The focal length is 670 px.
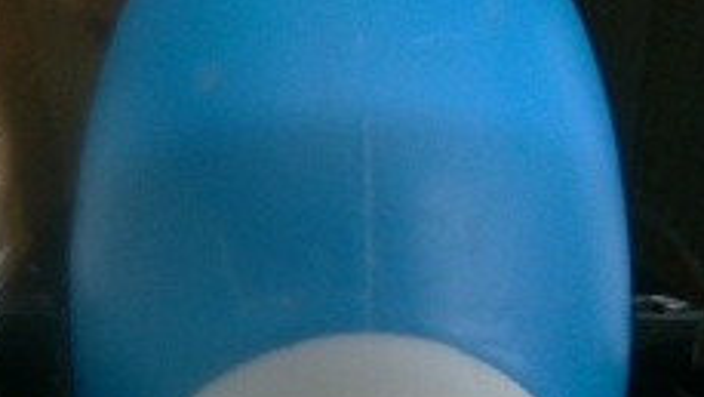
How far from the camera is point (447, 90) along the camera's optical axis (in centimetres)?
7.0

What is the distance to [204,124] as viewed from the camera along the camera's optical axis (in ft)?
0.22

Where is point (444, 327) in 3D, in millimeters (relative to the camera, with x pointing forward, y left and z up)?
(67, -9, -13)

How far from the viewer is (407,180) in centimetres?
6.7

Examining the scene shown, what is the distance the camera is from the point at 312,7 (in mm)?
69

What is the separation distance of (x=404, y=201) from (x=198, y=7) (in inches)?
1.18

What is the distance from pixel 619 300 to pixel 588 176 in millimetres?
14

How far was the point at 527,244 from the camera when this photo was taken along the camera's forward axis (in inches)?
2.81

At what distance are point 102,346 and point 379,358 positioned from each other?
0.099ft

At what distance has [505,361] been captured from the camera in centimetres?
6.9

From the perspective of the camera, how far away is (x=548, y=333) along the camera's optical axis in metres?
0.07

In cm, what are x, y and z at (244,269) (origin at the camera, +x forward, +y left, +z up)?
(6.6, 1.1, -0.7)

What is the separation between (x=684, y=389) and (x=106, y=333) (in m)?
0.07

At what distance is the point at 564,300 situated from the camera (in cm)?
7.3

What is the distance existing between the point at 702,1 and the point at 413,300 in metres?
0.06

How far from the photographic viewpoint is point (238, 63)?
0.07 meters

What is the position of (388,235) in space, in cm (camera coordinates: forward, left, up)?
(6.7, -0.3, -0.4)
